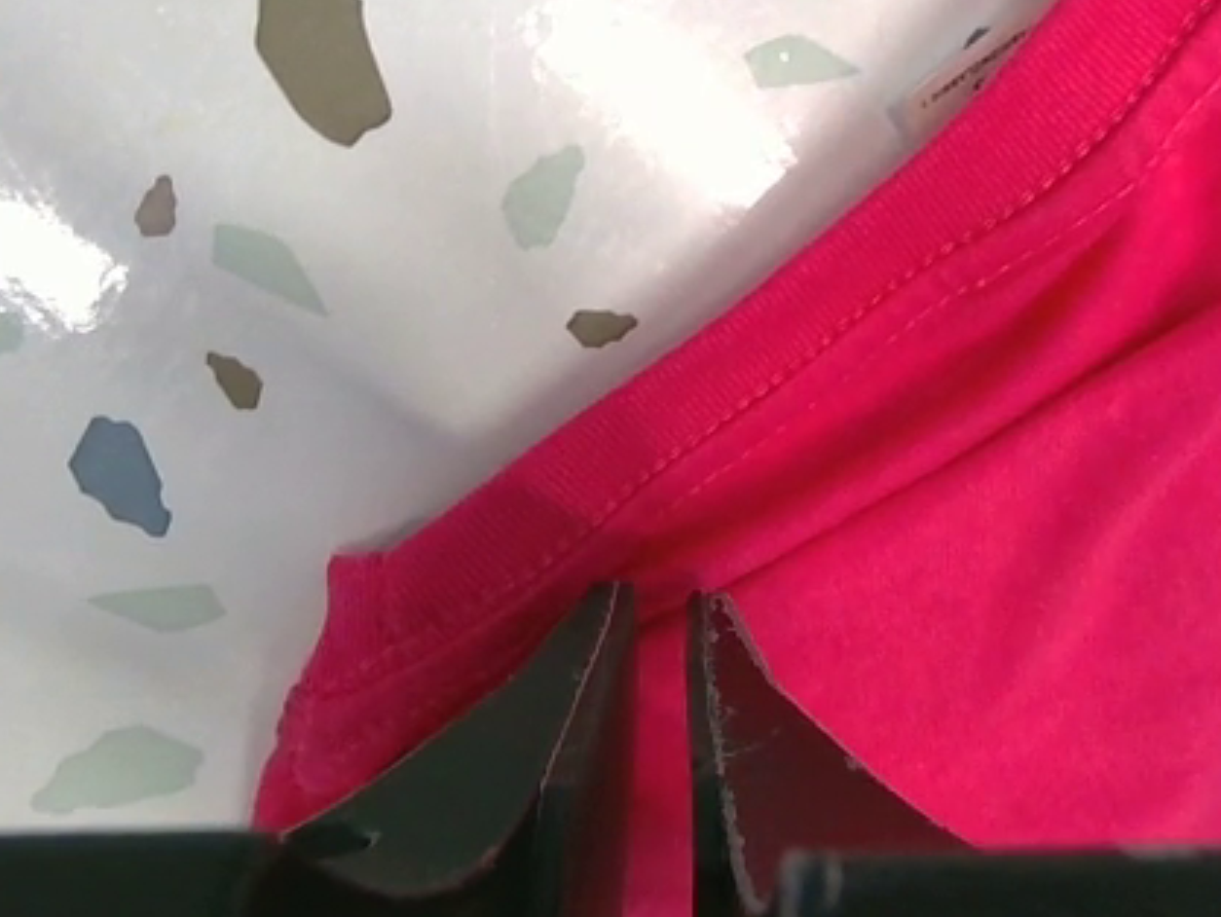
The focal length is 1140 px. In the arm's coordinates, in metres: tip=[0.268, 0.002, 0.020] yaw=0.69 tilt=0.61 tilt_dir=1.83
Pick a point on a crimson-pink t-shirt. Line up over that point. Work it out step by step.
Crimson-pink t-shirt: pixel (1161, 483)
Going straight down, the gripper lands at: (659, 609)
Offset right in the image ≈ 0.075 m
Offset up in the image ≈ 0.009 m
Image right, in the arm's axes = (cos(yaw), sin(yaw)) = (cos(0.69), sin(0.69)) = (0.771, 0.637)
Image up, in the arm's axes = (-sin(yaw), cos(yaw)) = (-0.637, 0.771)
Move = offset right · image right + offset up · image up = 0.075 · (0.771, 0.637) + 0.009 · (-0.637, 0.771) = (0.052, 0.055) m
Target = tip + move = (0.268, 0.002) + (0.052, 0.055) = (0.320, 0.057) m
Length of the move = √(0.052² + 0.055²) = 0.076 m
Lined up to begin with (within 0.02 m)? 0.076 ≥ 0.02, so no
